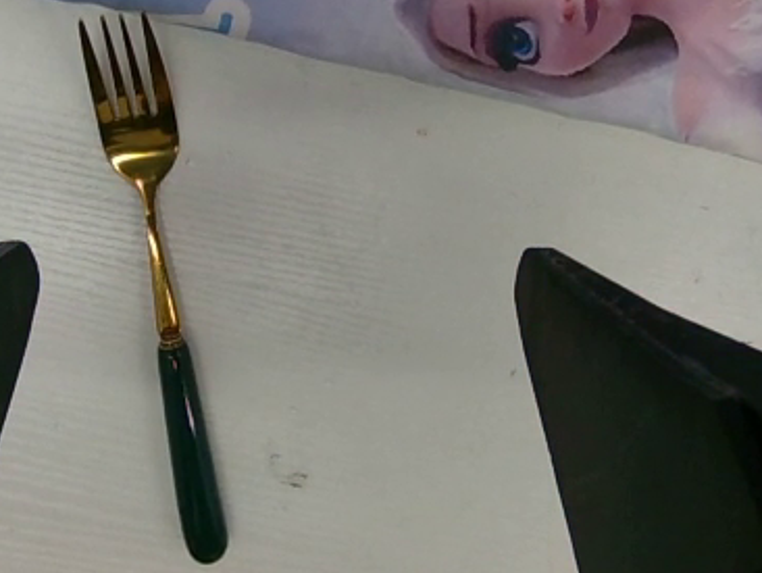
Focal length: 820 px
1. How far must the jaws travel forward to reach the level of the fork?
2.4 inches
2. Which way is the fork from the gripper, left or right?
Left
